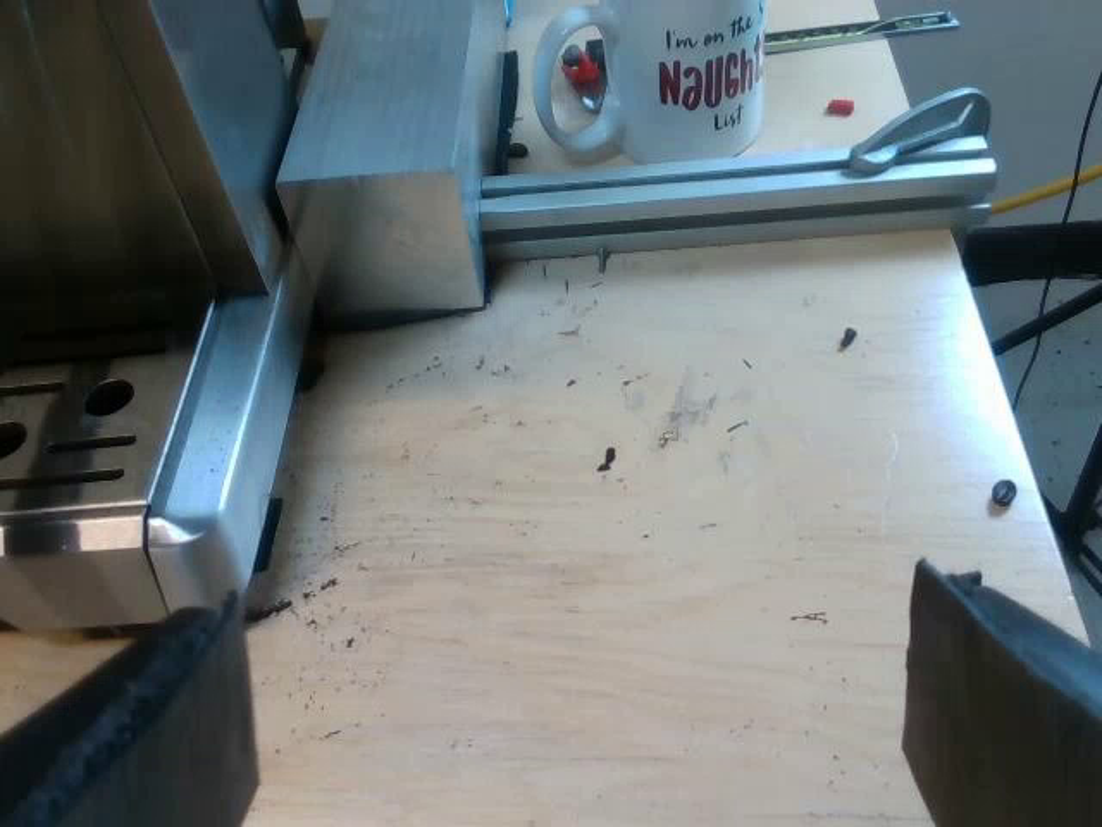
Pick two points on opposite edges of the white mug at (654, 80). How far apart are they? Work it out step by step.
Physical size ≈ 11.5 cm
Edges: (534, 80), (761, 80)
Size in the image = 761 − 534 = 227 px
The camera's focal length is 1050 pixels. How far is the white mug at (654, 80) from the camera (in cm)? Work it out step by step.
Distance from the camera = focal length × physical size ÷ size in the image = 1050 × 11.5 ÷ 227 = 53.2 cm
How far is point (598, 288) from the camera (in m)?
0.497
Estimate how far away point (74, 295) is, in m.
0.440
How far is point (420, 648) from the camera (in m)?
0.378
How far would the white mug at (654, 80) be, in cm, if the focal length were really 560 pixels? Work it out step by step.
Distance from the camera = focal length × physical size ÷ size in the image = 560 × 11.5 ÷ 227 = 28.4 cm
